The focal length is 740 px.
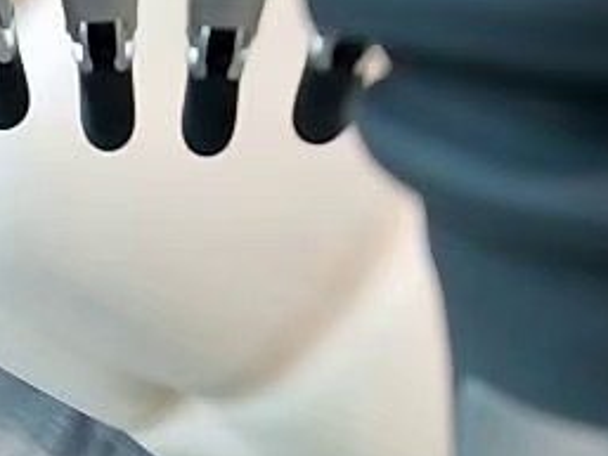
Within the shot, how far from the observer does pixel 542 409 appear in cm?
7.1

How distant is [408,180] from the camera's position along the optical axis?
2.72 inches

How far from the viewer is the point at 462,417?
0.265 feet

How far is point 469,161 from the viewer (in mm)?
63

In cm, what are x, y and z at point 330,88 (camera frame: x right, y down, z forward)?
(0.5, -2.8, 15.2)

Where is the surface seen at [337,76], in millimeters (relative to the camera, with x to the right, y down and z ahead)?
(6, -30, 150)

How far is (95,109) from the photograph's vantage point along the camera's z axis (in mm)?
186

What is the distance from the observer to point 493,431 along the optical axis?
0.076 m

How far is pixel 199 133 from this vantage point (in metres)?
0.196

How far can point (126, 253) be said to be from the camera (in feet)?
1.147

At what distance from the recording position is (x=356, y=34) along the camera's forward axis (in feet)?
0.217

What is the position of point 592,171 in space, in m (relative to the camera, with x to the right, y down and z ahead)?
(0.021, -0.004, 0.057)
